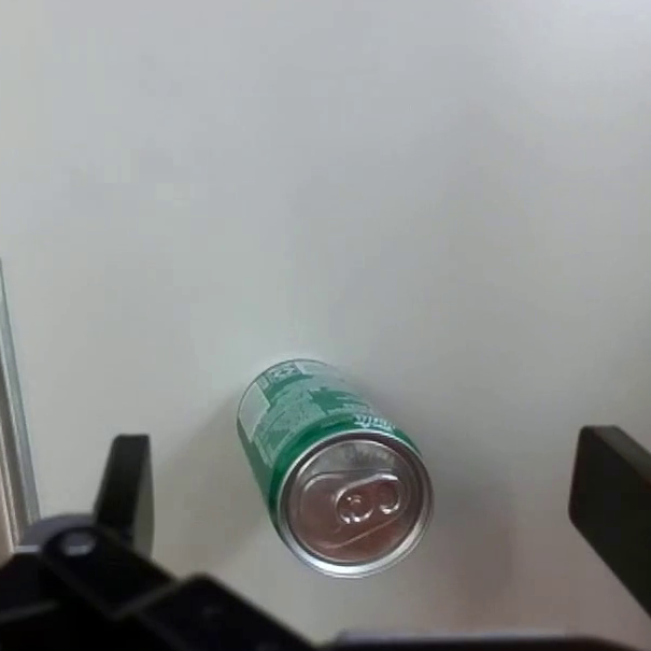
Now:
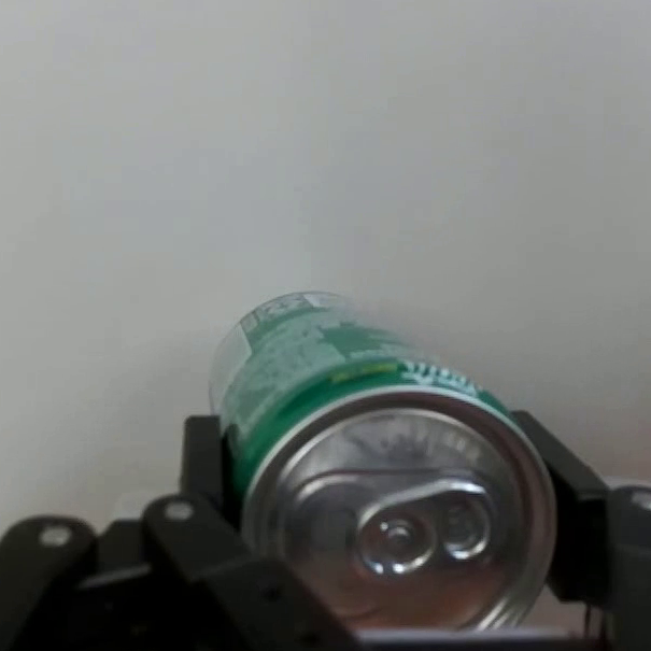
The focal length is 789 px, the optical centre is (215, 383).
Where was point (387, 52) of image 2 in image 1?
[341, 247]
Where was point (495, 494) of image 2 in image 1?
moved
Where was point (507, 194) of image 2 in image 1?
[427, 339]
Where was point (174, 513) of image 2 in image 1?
on the gripper
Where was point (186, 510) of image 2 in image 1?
on the gripper
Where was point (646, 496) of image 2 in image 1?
on the gripper
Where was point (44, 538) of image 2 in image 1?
on the gripper
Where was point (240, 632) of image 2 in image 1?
on the gripper
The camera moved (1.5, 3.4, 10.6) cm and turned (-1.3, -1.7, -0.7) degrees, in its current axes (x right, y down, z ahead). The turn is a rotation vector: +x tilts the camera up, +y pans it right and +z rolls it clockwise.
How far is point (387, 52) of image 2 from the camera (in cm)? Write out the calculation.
In image 1: (341, 247)
Lens distortion: small
Without the rotation = (341, 247) rotated by (1.3, 1.7, 0.7) degrees = (367, 229)
Shift in y = 229 - 52 = 177 px
Pixels from centre = 229 - 383 = -154 px
Depth = (focal length * move down - pixels from centre * move ahead) / shift = (789 * 3.4 - (-154) * 10.6) / 177 = (2682.6 - (-1632.4)) / 177 = 4315 / 177 = 24.4 cm
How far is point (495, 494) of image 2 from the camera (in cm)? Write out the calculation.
In image 1: it moved, so can't triangulate
Estimated depth ≈ 14.2 cm
